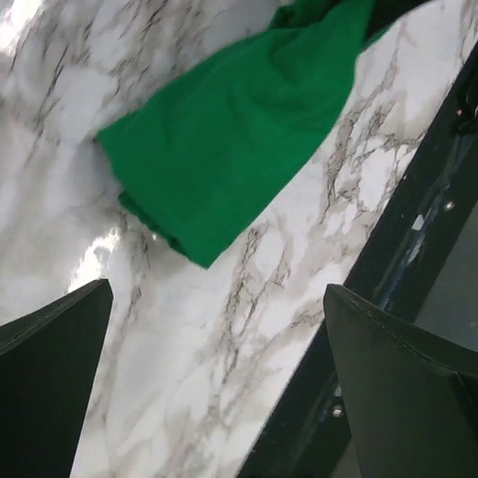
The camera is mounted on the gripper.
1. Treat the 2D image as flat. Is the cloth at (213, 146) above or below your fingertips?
above
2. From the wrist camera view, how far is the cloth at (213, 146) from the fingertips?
8.8 cm
